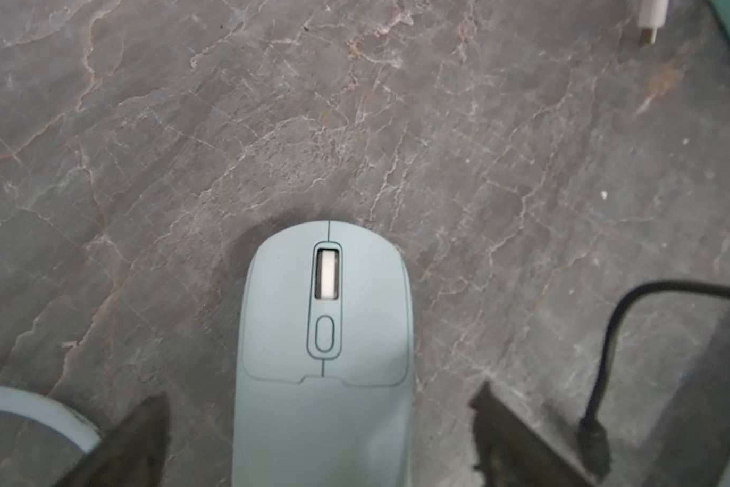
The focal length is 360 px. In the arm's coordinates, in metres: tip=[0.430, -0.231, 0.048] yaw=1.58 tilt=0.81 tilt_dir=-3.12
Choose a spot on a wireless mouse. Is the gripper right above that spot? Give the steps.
Wireless mouse: pixel (322, 428)
Going straight down, the gripper lands at: (318, 406)
Gap right in the image ≈ 0.001 m
Gap up in the image ≈ -0.006 m
Image right, in the arm's axes = (cos(yaw), sin(yaw)) = (cos(1.58), sin(1.58)) = (-0.009, 1.000)
Image up, in the arm's axes = (-sin(yaw), cos(yaw)) = (-1.000, -0.009)
Move = gap right * image right + gap up * image up = 0.001 * (-0.009, 1.000) + (-0.006) * (-1.000, -0.009) = (0.006, 0.001) m
Goal = tip + move = (0.430, -0.231) + (0.006, 0.001) = (0.436, -0.230) m
Distance to move = sqrt(0.006^2 + 0.001^2) = 0.006 m
Lined up (within 0.02 m)? 0.006 < 0.02, so yes
